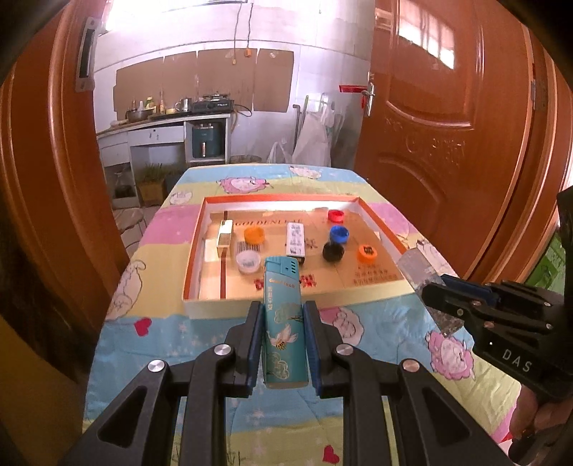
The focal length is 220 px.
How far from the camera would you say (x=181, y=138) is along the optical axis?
137.0cm

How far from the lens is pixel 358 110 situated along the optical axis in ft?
4.74

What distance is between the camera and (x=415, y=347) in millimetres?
200

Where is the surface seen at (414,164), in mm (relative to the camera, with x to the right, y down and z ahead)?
(484, -321, 670)

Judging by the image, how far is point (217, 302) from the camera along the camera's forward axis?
19.8 centimetres

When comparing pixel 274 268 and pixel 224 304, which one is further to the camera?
pixel 224 304

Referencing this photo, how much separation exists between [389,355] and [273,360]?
158 millimetres

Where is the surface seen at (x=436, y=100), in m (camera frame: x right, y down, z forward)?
(0.513, -0.508, 0.475)

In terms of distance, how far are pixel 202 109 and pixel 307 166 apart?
3.796 feet

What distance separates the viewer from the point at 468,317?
0.10 metres

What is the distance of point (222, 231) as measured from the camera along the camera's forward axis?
302mm

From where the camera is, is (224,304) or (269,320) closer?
(269,320)

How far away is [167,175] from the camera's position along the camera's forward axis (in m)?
1.64

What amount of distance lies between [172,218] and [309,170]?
16.79 inches

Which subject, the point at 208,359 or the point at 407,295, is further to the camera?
the point at 407,295

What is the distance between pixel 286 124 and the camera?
1.84 m

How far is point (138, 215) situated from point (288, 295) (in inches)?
50.47
